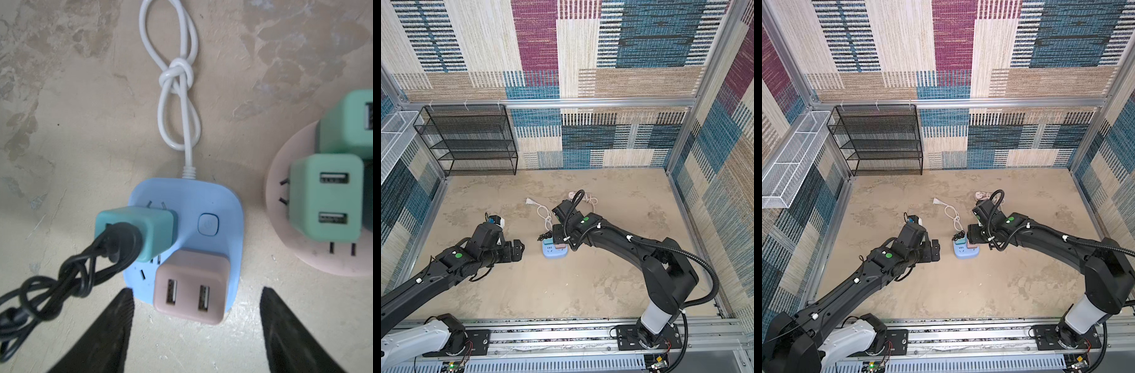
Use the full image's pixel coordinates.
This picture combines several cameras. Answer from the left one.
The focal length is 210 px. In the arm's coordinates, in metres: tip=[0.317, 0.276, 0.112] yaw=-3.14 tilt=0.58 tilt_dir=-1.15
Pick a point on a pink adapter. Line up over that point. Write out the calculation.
Pink adapter: pixel (190, 277)
Spot straight below the gripper: (204, 286)
Gap right in the image ≈ -0.008 m
Gap up in the image ≈ 0.004 m
Image right, in the arm's axes = (cos(yaw), sin(yaw)) = (cos(-3.14), sin(-3.14)) = (-1.000, -0.002)
Image up, in the arm's axes = (-sin(yaw), cos(yaw)) = (0.002, -1.000)
Move = gap right × image right + gap up × image up = -0.008 × (-1.000, -0.002) + 0.004 × (0.002, -1.000) = (0.008, -0.004) m
Target = tip + move = (0.317, 0.276) + (0.008, -0.004) = (0.325, 0.272) m
Length of the move = √(0.008² + (-0.004)²) = 0.009 m
Already lined up (within 0.02 m)? 0.009 < 0.02, so yes
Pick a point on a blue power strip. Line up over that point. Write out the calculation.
Blue power strip: pixel (186, 200)
Spot straight below the gripper: (204, 286)
Gap right in the image ≈ -0.024 m
Gap up in the image ≈ 0.043 m
Image right, in the arm's axes = (cos(yaw), sin(yaw)) = (cos(-3.14), sin(-3.14)) = (-1.000, -0.002)
Image up, in the arm's axes = (-sin(yaw), cos(yaw)) = (0.002, -1.000)
Move = gap right × image right + gap up × image up = -0.024 × (-1.000, -0.002) + 0.043 × (0.002, -1.000) = (0.024, -0.043) m
Target = tip + move = (0.317, 0.276) + (0.024, -0.043) = (0.341, 0.233) m
Length of the move = √(0.024² + (-0.043)²) = 0.049 m
Already lined up (within 0.02 m)? 0.049 ≥ 0.02, so no
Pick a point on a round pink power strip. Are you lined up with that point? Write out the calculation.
Round pink power strip: pixel (316, 259)
Spot straight below the gripper: (204, 286)
Gap right in the image ≈ 0.067 m
Gap up in the image ≈ 0.005 m
Image right, in the arm's axes = (cos(yaw), sin(yaw)) = (cos(-3.14), sin(-3.14)) = (-1.000, -0.002)
Image up, in the arm's axes = (-sin(yaw), cos(yaw)) = (0.002, -1.000)
Move = gap right × image right + gap up × image up = 0.067 × (-1.000, -0.002) + 0.005 × (0.002, -1.000) = (-0.067, -0.005) m
Target = tip + move = (0.317, 0.276) + (-0.067, -0.005) = (0.250, 0.271) m
Length of the move = √((-0.067)² + (-0.005)²) = 0.067 m
Lined up (within 0.02 m)? 0.067 ≥ 0.02, so no
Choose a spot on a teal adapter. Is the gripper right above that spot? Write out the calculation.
Teal adapter: pixel (151, 226)
Spot straight below the gripper: (204, 286)
Gap right in the image ≈ -0.032 m
Gap up in the image ≈ 0.029 m
Image right, in the arm's axes = (cos(yaw), sin(yaw)) = (cos(-3.14), sin(-3.14)) = (-1.000, -0.002)
Image up, in the arm's axes = (-sin(yaw), cos(yaw)) = (0.002, -1.000)
Move = gap right × image right + gap up × image up = -0.032 × (-1.000, -0.002) + 0.029 × (0.002, -1.000) = (0.032, -0.029) m
Target = tip + move = (0.317, 0.276) + (0.032, -0.029) = (0.349, 0.247) m
Length of the move = √(0.032² + (-0.029)²) = 0.043 m
Lined up (within 0.02 m)? 0.043 ≥ 0.02, so no
